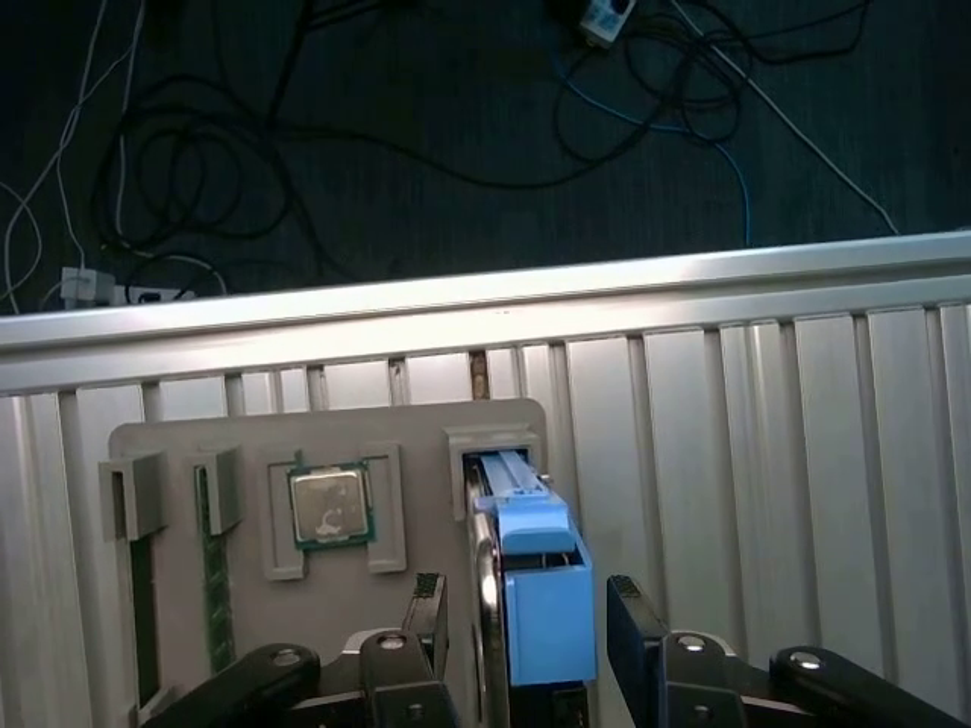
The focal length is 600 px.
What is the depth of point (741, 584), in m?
0.305
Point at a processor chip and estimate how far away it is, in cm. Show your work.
Pixel: (331, 514)
Endpoints: (327, 467), (334, 544)
Size in pixels = sqrt((334 - 327)**2 + (544 - 467)**2) = 77 px
Actual size ~ 3.6 cm
Distance from the camera = focal length * actual size / size in pixels = 600 * 3.6 / 77 = 28.1 cm
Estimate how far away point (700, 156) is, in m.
1.148
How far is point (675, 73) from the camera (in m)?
1.145
